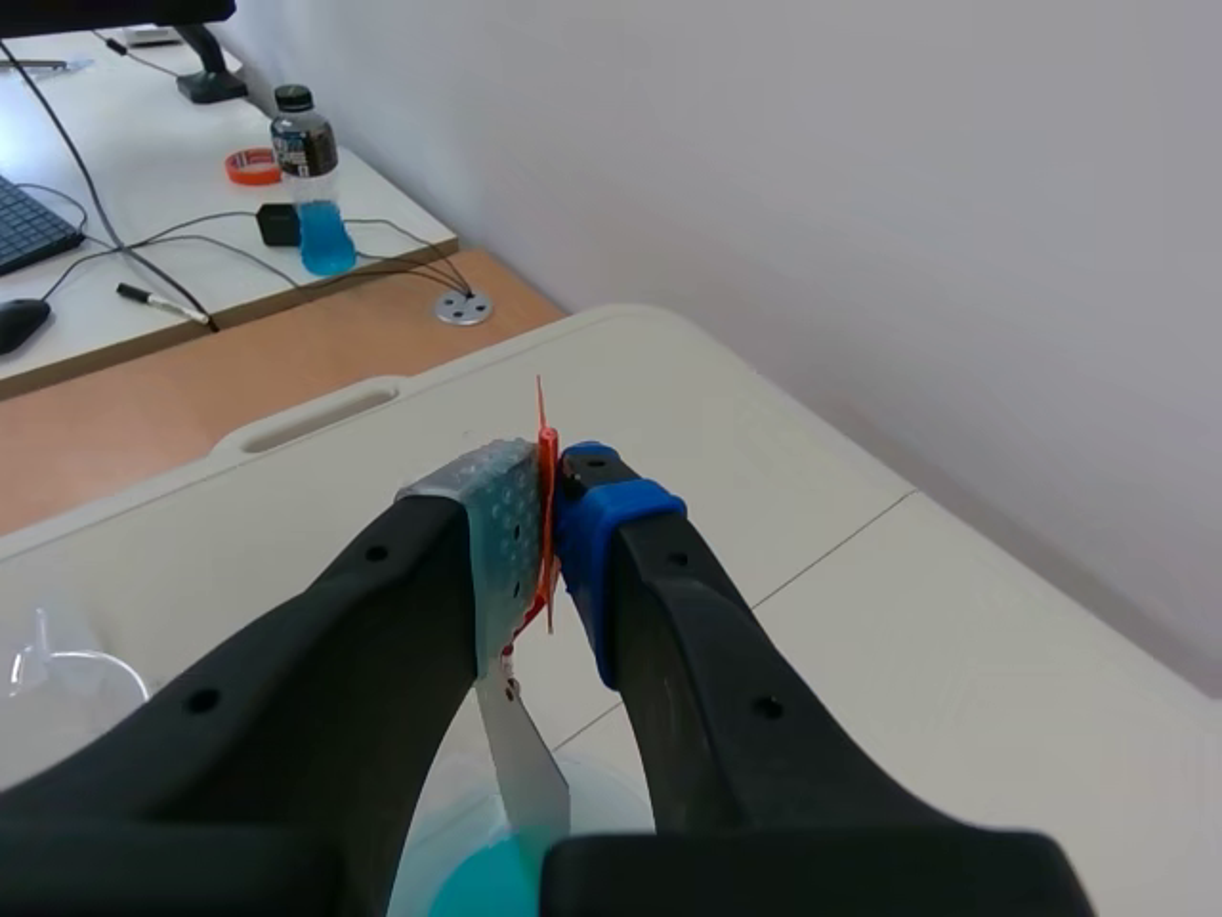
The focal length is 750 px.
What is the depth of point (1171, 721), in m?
0.36
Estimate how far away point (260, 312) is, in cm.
92.0
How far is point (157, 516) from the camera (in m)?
0.41
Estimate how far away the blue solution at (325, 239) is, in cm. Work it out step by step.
Real size ≈ 8.9 cm
Edge pixels: (318, 202), (332, 273)
Apparent size = √((332 - 318)² + (273 - 202)²) = 72 px
Distance = focal length · real size / apparent size = 750 · 8.9 / 72 = 92.7 cm
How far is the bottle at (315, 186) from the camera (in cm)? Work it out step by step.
Real size ≈ 22.4 cm
Edge pixels: (289, 84), (337, 271)
Apparent size = √((337 - 289)² + (271 - 84)²) = 193 px
Distance = focal length · real size / apparent size = 750 · 22.4 / 193 = 87.0 cm
